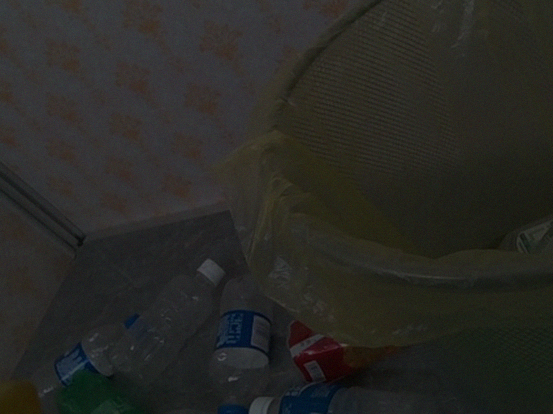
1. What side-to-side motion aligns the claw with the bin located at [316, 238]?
Right 0.3 in.
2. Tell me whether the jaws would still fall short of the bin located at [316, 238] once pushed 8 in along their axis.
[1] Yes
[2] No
2
